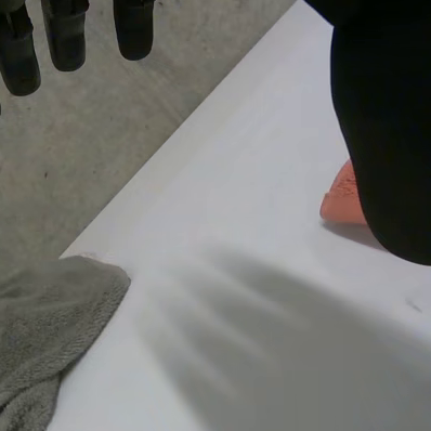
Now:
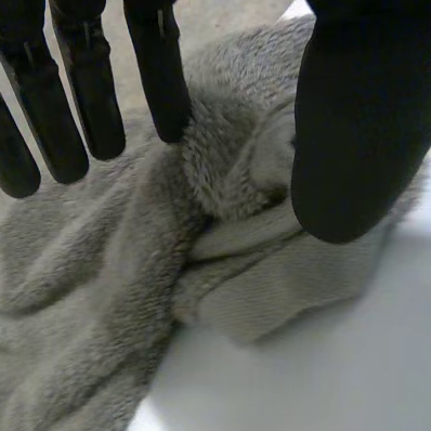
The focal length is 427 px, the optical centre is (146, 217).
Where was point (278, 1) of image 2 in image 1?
[143, 152]
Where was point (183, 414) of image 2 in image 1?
out of view
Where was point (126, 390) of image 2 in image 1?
out of view
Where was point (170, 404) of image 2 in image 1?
out of view
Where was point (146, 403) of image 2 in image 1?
out of view
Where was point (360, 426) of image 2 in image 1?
out of view
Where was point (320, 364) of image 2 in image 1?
out of view
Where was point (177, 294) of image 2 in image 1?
out of view
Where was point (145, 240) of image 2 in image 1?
out of view
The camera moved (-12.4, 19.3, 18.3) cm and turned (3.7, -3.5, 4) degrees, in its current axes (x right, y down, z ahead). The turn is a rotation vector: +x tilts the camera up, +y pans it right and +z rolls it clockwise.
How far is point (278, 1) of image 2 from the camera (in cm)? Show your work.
Match in image 1: (143, 152)
Lens distortion: small
Corrected for the turn = (143, 152) rotated by (-3.7, 3.5, -4) degrees = (165, 179)
Disparity in y = 179 − 1 = 178 px
Pixels from centre = 179 − 217 = -38 px
Depth = (focal length × move down − pixels from centre × move ahead) / disparity = (427 × 19.3 − (-38) × 18.3) / 178 = (8241.1 − (-695.4)) / 178 = 8936.5 / 178 = 50.2 cm
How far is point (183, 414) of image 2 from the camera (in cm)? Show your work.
Match in image 1: out of view, so can't triangulate
Depth by eye ≈ 13.9 cm
